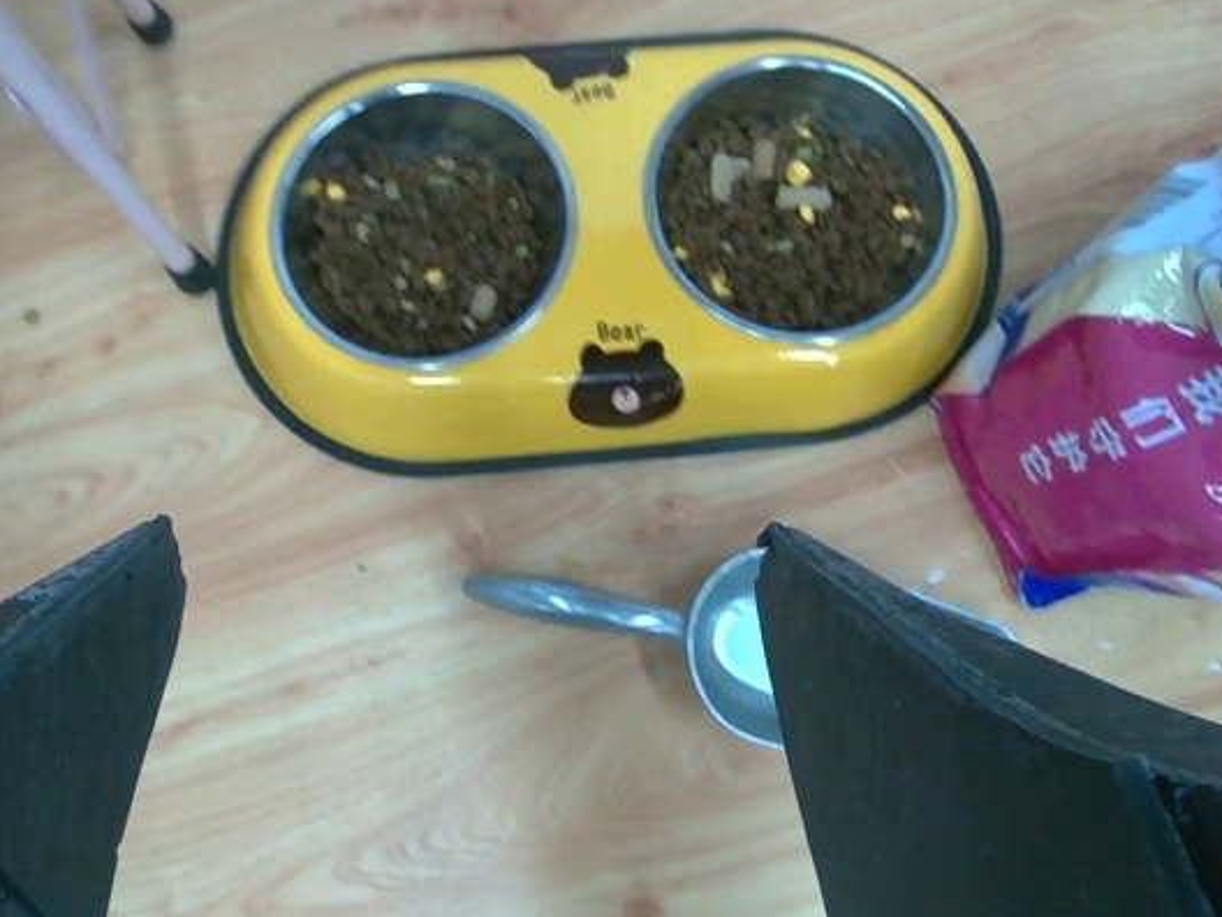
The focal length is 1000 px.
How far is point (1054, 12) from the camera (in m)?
0.51
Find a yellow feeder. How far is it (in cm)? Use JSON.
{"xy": [635, 371], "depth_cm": 43.6}
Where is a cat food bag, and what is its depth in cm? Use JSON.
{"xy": [1186, 404], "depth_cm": 33.7}
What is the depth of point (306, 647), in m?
0.46
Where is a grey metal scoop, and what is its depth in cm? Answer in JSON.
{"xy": [723, 626], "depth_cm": 44.3}
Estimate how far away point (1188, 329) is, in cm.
33.3
